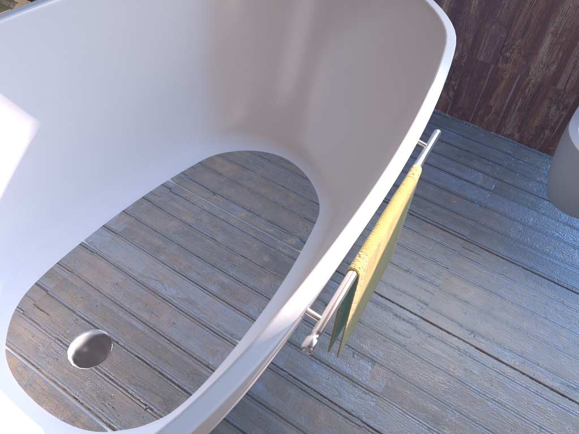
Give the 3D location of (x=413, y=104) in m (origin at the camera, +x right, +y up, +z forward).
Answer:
(0.36, 0.32, 1.44)

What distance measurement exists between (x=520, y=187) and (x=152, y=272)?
1.45 m

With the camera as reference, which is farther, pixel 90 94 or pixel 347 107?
pixel 347 107

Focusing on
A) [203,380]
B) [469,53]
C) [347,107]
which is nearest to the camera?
[203,380]

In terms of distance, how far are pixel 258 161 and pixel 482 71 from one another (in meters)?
1.01

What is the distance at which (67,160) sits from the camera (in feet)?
5.38

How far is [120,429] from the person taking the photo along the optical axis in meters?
1.29

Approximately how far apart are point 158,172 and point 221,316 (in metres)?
0.67

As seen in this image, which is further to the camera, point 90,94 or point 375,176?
point 90,94

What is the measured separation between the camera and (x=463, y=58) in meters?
2.11

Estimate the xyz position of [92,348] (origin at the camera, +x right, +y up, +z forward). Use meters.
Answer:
(-0.56, -0.37, 1.43)

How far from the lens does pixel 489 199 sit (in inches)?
76.4

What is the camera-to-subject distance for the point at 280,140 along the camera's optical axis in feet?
6.76

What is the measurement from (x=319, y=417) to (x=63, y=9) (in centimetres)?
138

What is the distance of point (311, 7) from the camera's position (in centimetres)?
189

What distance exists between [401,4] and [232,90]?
0.72 metres

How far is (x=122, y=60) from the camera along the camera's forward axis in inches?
66.4

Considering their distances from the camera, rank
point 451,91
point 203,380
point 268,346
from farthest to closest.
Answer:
point 451,91, point 203,380, point 268,346

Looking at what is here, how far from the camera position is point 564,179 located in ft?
5.58

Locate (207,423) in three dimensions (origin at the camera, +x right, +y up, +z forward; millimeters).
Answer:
(-124, -310, 753)

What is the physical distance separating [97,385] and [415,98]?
1209mm

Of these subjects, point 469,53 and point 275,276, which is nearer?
point 275,276

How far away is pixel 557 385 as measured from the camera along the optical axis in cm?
144
